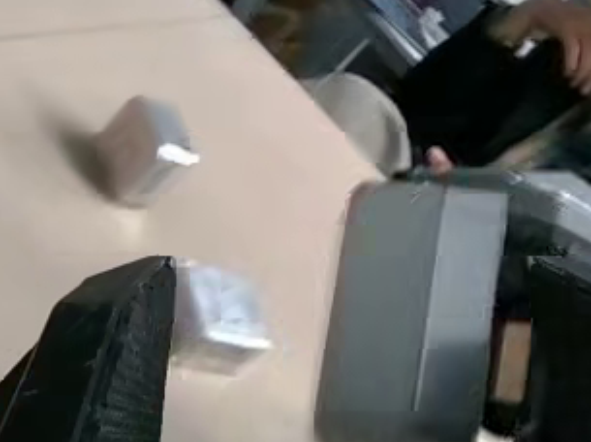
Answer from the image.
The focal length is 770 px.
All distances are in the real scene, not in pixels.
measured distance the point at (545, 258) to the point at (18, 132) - 293 mm.
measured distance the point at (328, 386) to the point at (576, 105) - 1030 mm.
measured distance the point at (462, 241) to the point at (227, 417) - 233 mm.
